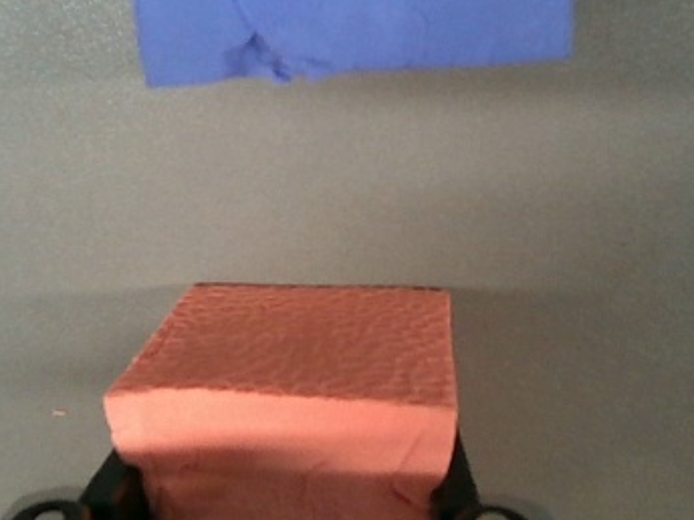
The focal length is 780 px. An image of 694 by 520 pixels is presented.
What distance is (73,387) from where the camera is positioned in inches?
7.65

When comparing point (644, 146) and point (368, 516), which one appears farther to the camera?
point (644, 146)

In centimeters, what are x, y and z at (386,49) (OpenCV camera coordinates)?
(0.5, -3.0, 10.7)

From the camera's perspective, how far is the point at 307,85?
167 millimetres

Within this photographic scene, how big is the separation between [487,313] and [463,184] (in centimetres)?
3.1

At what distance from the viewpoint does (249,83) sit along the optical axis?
16.7 centimetres

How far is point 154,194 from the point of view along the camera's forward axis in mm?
176

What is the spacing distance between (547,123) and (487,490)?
9.2 cm

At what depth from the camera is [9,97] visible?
17.0 cm

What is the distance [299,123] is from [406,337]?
2.04 inches

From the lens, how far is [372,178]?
17.3 centimetres

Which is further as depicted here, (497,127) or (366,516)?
(497,127)

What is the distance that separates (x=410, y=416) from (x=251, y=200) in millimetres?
68

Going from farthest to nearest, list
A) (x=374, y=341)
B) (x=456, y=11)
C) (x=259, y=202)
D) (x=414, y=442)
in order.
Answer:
(x=259, y=202)
(x=374, y=341)
(x=414, y=442)
(x=456, y=11)

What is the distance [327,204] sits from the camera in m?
0.175

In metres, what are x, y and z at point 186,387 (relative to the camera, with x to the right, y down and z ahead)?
(-0.027, 0.021, 0.132)

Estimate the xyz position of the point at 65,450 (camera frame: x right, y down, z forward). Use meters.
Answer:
(-0.071, 0.048, 0.201)

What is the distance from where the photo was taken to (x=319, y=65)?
109 mm

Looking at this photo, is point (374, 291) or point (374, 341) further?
point (374, 291)

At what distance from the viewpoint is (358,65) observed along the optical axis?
0.355 ft

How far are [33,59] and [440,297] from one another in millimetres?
104

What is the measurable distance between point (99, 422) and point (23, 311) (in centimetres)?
3.4

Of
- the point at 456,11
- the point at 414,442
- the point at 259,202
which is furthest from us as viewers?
the point at 259,202
